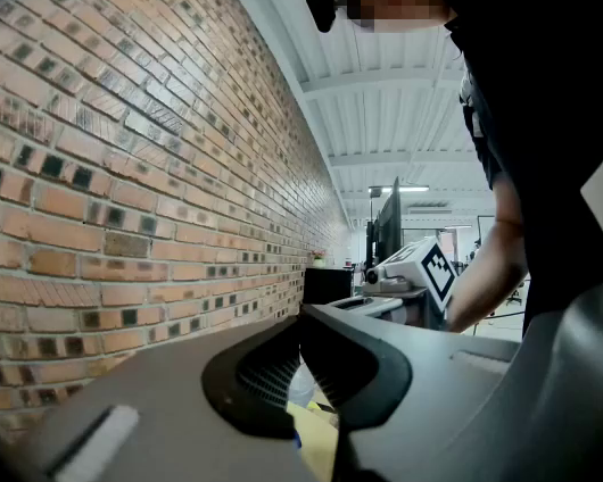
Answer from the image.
### Quick one: point (240, 217) nearer the lens than point (435, 151)?
Yes

### Which sits in front relative to the camera, point (308, 150) or point (192, 260)?
point (192, 260)

### In this picture, how far from the camera is point (323, 248), in centimeters? Round it. Digits only.
228

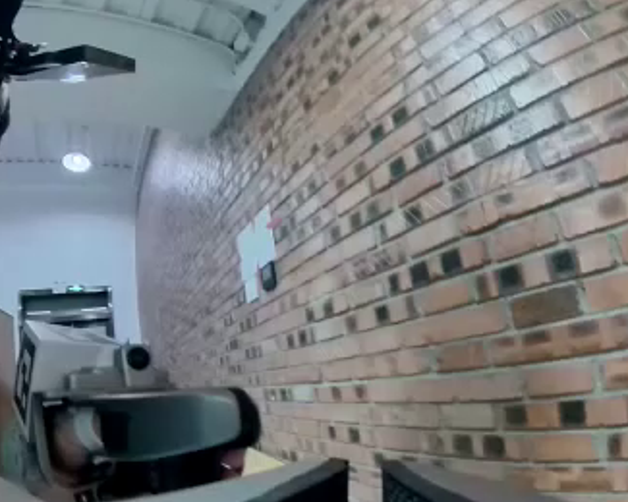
### Quick one: point (159, 396) nearer the lens than point (356, 163)?
Yes

### Which sits in front relative to the camera, point (485, 296) or point (331, 416)?
point (485, 296)

### In this picture, how far from the camera is point (89, 298), in centimeters? Round it. Digits only.
482

